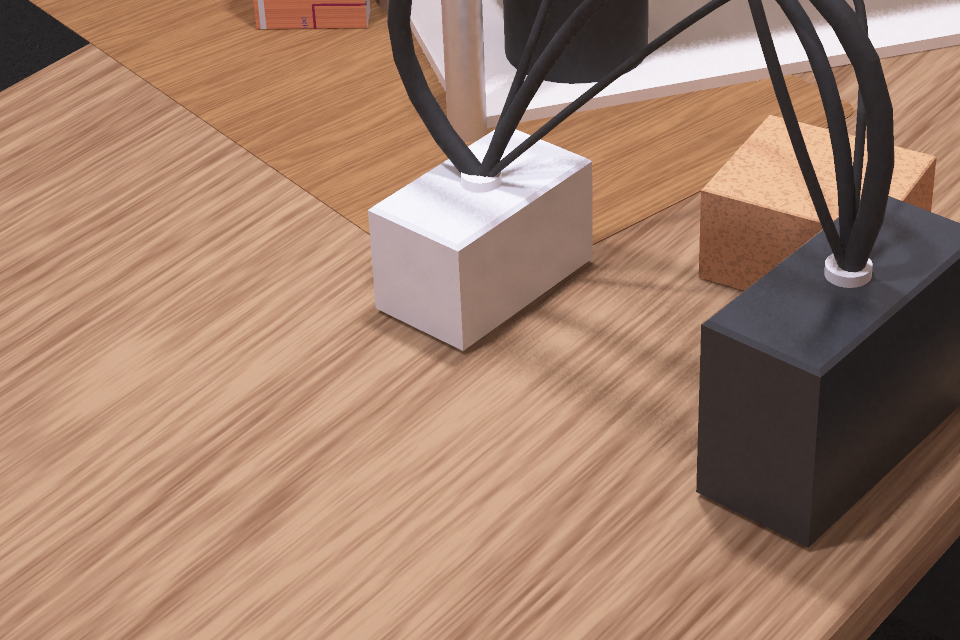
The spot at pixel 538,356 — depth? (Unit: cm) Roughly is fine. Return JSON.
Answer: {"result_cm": 97}
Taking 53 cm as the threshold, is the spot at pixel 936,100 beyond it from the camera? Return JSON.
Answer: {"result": true}
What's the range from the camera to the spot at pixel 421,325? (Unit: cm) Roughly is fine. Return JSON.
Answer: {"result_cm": 99}
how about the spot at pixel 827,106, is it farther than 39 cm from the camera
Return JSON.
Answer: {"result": true}
